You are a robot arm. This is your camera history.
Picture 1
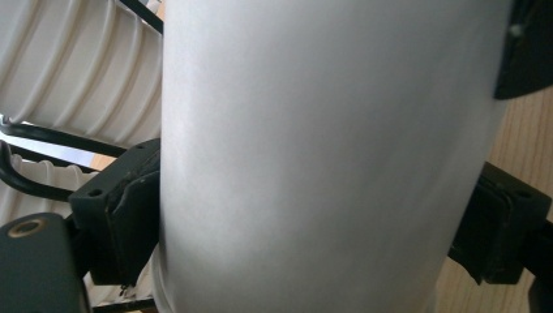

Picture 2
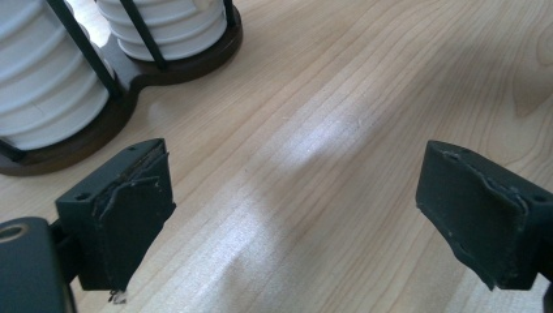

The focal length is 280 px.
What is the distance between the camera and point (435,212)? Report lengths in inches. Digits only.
2.9
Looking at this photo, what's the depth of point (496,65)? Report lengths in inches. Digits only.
7.9
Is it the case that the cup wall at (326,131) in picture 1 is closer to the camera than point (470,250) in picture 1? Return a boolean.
true
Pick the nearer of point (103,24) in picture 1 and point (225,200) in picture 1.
point (225,200) in picture 1
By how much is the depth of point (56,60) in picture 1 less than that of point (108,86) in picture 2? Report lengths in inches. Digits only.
2.1
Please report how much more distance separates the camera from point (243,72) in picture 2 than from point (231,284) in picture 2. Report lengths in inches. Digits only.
3.1
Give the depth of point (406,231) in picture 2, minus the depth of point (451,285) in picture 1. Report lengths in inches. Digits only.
0.8
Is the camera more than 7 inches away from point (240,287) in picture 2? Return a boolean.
false
